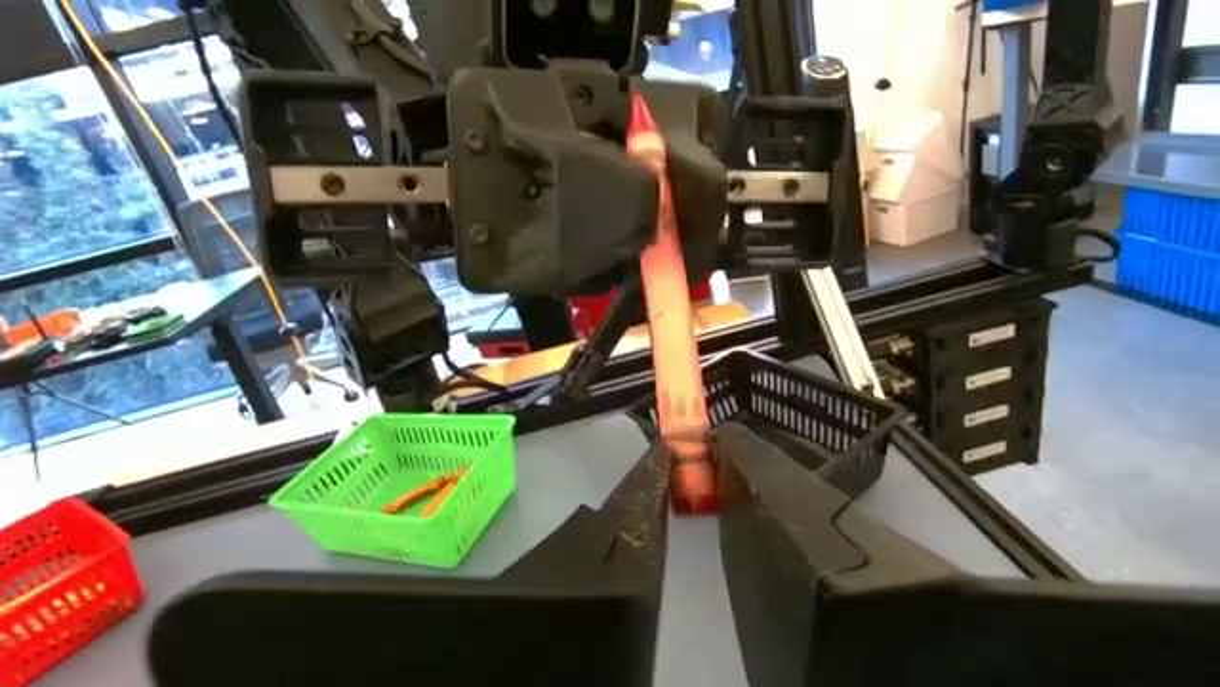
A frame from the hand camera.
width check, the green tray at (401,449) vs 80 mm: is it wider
Yes
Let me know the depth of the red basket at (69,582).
About 41.0 cm
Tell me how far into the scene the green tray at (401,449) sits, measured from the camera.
About 52.0 cm
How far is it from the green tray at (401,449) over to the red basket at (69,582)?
About 22.8 cm
